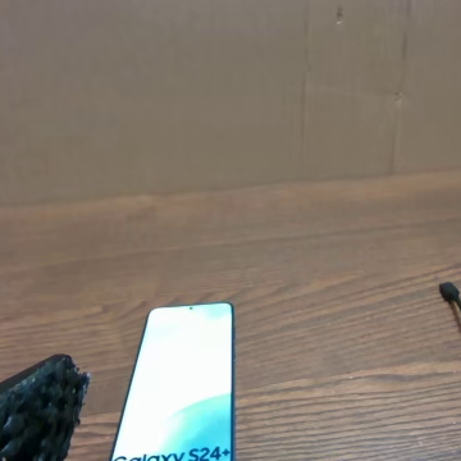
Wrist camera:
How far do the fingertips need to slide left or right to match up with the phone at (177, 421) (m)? 0.068 m left
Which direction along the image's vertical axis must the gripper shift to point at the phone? down
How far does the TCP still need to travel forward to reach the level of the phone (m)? 0.117 m
